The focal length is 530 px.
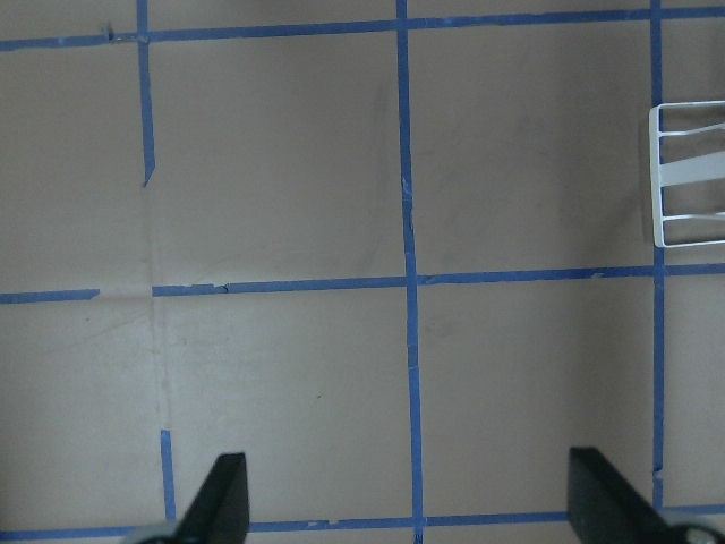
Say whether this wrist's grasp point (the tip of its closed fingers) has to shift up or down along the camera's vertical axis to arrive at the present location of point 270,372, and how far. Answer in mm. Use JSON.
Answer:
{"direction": "down", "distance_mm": 40}

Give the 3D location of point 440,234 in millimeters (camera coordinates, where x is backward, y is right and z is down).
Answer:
(-504, 72, -36)

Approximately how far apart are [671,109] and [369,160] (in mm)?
287

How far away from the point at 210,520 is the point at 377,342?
402 millimetres

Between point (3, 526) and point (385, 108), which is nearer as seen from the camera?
point (385, 108)

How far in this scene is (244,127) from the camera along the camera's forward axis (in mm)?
498

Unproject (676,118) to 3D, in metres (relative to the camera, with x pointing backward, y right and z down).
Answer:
(-0.493, 0.293, -0.144)

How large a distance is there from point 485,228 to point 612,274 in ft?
0.43

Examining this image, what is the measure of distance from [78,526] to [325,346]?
0.31 metres

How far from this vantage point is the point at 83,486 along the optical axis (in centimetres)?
52.5

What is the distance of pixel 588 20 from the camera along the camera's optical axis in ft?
1.60

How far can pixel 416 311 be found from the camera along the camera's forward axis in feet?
1.67

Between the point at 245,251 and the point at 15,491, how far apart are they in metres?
0.34

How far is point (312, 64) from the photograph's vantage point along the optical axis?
493 mm

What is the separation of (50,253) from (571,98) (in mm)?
519

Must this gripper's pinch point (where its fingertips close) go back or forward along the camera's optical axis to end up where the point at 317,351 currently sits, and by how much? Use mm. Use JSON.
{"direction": "forward", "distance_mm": 353}

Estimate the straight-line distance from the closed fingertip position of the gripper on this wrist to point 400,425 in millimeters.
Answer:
370

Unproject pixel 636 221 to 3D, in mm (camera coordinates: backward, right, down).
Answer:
(-501, 258, -48)

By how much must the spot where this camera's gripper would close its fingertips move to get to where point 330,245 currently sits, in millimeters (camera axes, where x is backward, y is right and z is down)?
(-345, -45, -83)

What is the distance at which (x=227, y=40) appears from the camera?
0.49m

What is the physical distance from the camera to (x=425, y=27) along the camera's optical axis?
490 millimetres

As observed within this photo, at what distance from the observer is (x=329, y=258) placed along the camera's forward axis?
19.94 inches

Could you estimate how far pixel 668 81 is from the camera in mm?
492

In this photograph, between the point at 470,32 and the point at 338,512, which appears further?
the point at 338,512
